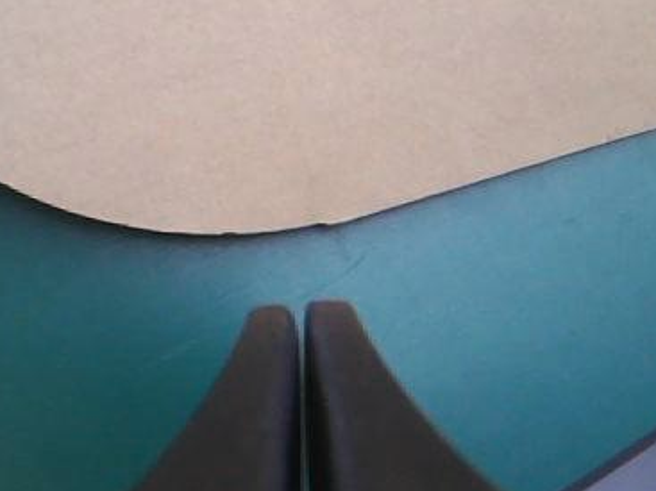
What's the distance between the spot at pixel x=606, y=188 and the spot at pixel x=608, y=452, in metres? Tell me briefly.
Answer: The spot at pixel x=606, y=188 and the spot at pixel x=608, y=452 are 0.059 metres apart.
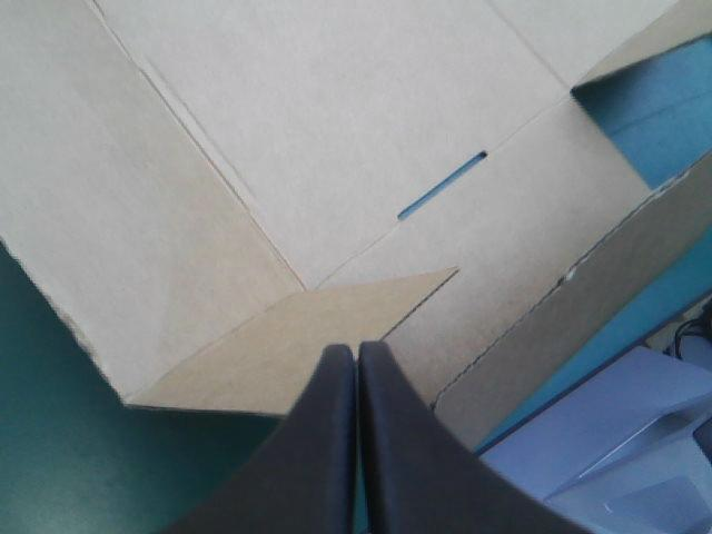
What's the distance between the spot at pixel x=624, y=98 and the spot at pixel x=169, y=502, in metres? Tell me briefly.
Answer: The spot at pixel x=624, y=98 and the spot at pixel x=169, y=502 are 0.305 metres apart.
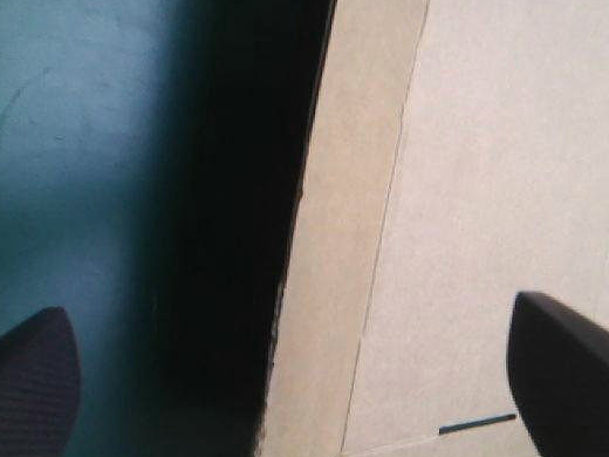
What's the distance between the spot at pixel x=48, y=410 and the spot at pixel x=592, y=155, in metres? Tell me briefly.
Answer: The spot at pixel x=48, y=410 and the spot at pixel x=592, y=155 are 0.292 metres apart.
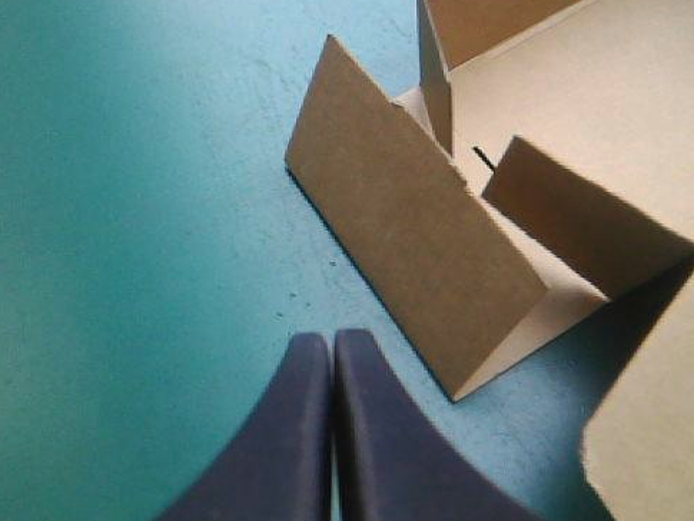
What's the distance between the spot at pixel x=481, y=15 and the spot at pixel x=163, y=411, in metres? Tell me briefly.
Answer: The spot at pixel x=481, y=15 and the spot at pixel x=163, y=411 are 0.295 metres apart.
